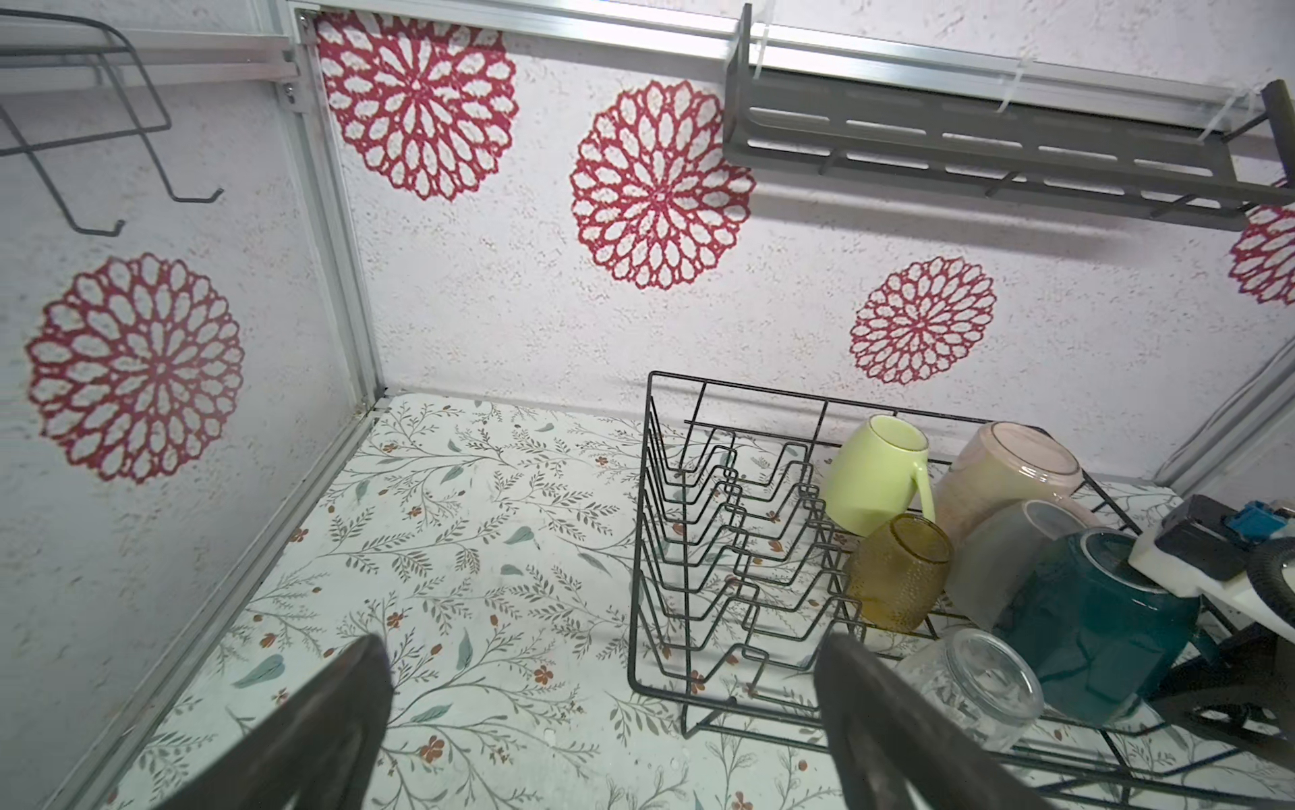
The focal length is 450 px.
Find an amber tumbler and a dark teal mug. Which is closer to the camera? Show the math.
Amber tumbler: at (897, 566), depth ≈ 38.5 cm
Dark teal mug: at (1095, 626), depth ≈ 30.5 cm
Depths: 30.5 < 38.5
Closer to the camera: dark teal mug
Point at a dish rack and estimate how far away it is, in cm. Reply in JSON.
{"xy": [708, 619], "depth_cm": 42.5}
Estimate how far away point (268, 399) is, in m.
0.50
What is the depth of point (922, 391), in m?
0.65
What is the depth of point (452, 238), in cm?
56.1
